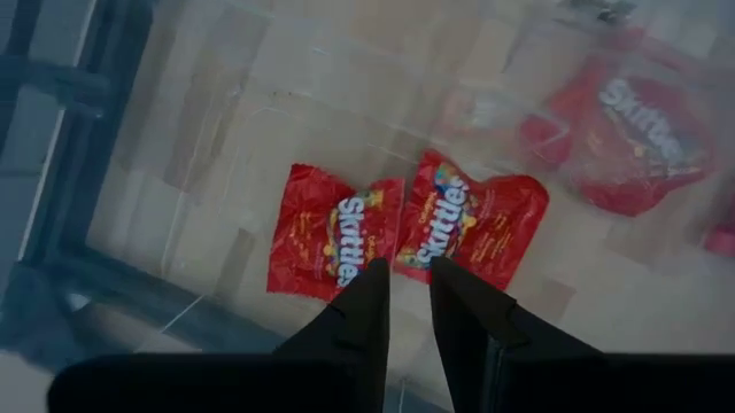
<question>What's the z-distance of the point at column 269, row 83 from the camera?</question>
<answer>Around 21.8 centimetres.</answer>
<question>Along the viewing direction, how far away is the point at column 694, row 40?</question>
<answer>Maybe 19.2 centimetres.</answer>
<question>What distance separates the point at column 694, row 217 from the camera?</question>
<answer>Maybe 20.3 centimetres.</answer>
